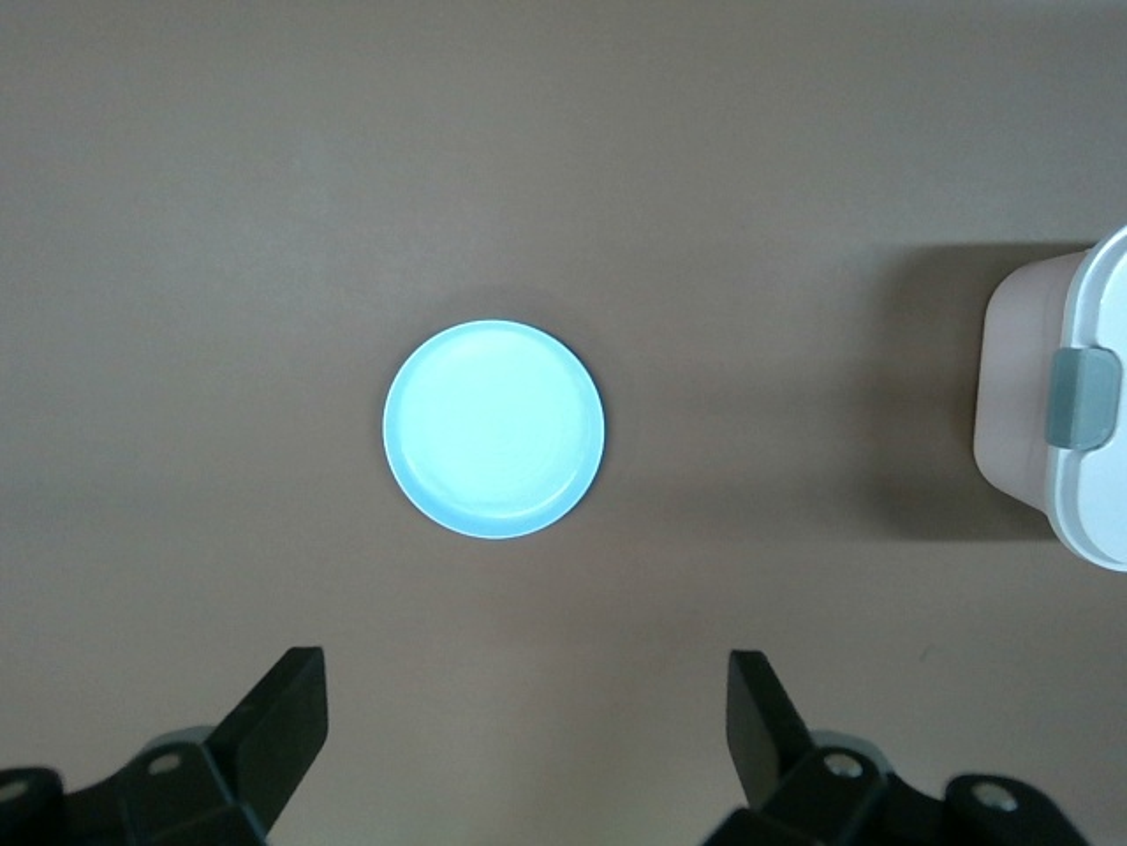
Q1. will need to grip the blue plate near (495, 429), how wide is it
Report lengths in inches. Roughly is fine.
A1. 7 inches.

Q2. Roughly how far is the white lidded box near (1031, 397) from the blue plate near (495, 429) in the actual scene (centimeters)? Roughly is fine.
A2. 41 centimeters.

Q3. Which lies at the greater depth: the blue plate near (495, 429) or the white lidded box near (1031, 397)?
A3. The blue plate.

